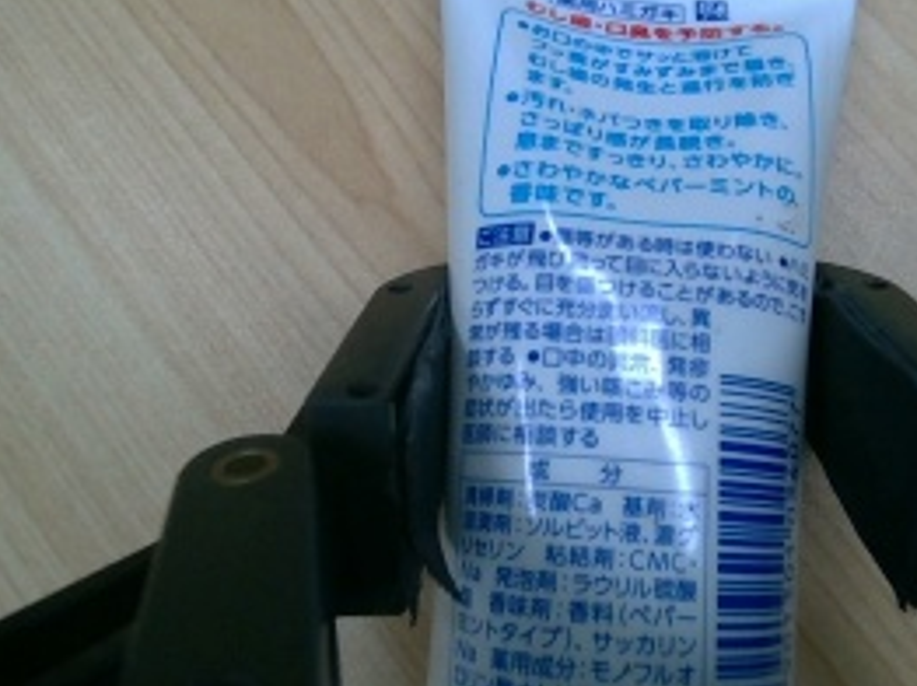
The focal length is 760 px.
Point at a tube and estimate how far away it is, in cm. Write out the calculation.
Pixel: (624, 323)
Opposite edges: (449, 297), (810, 297)
Size in pixels = 810 - 449 = 361 px
Actual size ≈ 3.9 cm
Depth = focal length * actual size / size in pixels = 760 * 3.9 / 361 = 8.2 cm
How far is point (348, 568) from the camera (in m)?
0.070
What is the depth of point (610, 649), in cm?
7.2
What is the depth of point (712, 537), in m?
0.074
